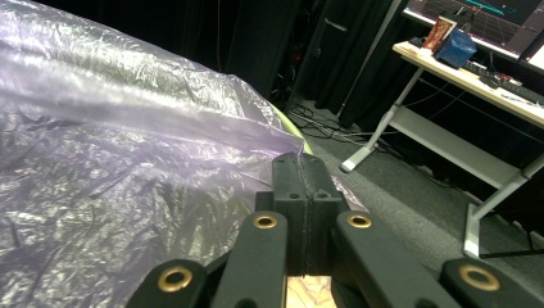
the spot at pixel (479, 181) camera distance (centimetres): 176
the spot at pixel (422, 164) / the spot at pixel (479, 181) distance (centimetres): 33
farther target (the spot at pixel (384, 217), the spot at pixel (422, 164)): spot at pixel (422, 164)
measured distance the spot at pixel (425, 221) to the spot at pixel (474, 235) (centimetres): 26
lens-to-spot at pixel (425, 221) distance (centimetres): 152
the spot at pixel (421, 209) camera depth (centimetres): 159
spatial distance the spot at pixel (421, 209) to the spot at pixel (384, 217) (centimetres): 31
